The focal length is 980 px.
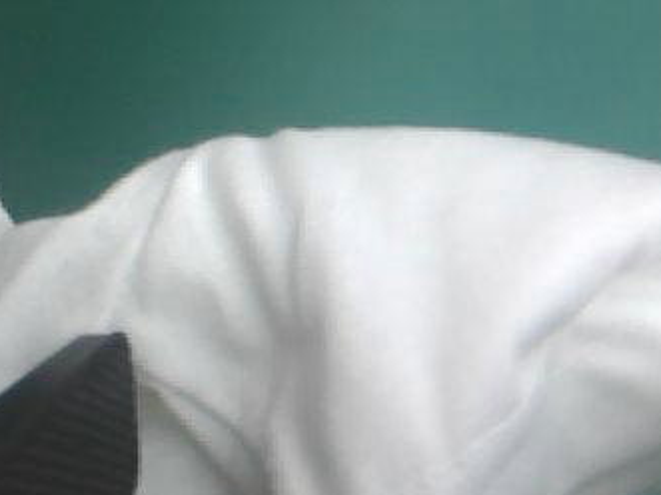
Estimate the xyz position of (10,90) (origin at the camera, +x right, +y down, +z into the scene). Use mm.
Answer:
(-72, -36, 227)

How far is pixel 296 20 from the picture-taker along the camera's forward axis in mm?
243

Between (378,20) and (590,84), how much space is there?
0.06m

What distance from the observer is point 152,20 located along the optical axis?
23.8cm

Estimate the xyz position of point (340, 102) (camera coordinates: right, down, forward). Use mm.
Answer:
(2, -35, 237)

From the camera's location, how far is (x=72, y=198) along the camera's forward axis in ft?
0.73

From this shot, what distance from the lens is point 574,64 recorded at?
0.25 m

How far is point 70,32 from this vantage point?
9.19 inches

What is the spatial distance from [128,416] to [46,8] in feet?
0.46

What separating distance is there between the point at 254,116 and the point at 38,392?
136 millimetres

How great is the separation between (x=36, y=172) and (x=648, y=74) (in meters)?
0.15

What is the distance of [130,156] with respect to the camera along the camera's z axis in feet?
0.74

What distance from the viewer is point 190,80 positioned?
234 mm

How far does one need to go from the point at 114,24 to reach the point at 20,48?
2.2 centimetres

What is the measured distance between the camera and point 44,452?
10.0cm

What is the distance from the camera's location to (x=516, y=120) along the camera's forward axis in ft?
0.79

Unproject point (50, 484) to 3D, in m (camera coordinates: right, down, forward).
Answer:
(-0.027, 0.023, 0.102)
